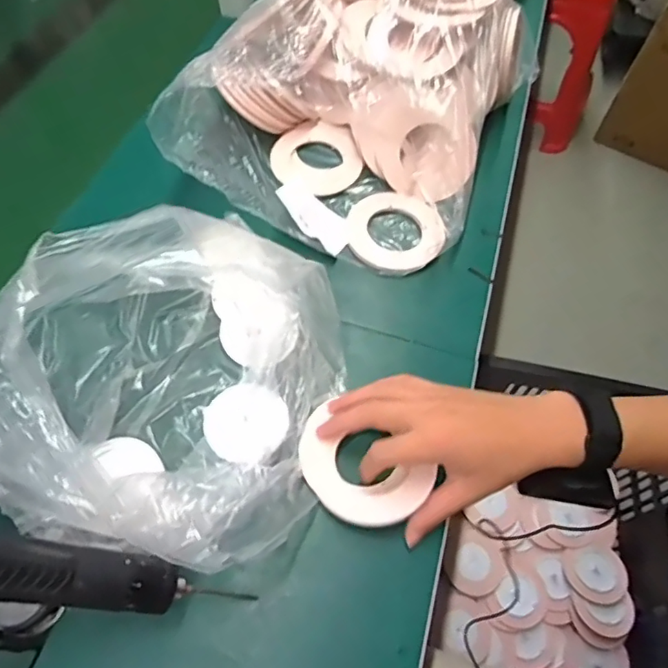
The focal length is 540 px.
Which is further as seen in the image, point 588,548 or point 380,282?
point 588,548

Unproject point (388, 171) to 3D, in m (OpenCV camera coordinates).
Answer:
(0.060, -0.179, 0.589)

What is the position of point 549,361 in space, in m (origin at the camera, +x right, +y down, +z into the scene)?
(0.999, 0.125, 2.473)

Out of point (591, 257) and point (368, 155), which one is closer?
point (368, 155)

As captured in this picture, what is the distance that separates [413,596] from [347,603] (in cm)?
4.9

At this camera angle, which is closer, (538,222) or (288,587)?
(288,587)

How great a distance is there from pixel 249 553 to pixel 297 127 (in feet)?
1.56

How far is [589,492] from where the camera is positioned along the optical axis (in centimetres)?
42.3

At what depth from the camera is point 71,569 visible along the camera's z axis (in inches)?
12.68

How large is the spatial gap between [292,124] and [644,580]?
0.87m

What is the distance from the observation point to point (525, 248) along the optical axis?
224.2cm

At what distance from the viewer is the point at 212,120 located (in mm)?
559

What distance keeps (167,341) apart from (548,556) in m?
0.77

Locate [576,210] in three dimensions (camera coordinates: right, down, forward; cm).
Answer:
(92.9, -47.4, 203.4)

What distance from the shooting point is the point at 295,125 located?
0.62m

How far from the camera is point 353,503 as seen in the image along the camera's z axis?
1.360 ft

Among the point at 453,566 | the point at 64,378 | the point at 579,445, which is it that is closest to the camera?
the point at 579,445

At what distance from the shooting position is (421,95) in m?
0.54

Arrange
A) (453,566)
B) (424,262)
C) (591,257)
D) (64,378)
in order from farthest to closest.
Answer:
1. (591,257)
2. (453,566)
3. (424,262)
4. (64,378)

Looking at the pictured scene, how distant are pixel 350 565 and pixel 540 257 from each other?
2.08 m

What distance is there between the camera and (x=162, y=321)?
1.627ft

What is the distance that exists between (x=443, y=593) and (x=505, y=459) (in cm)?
59.9

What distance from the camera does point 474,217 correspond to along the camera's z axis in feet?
1.93
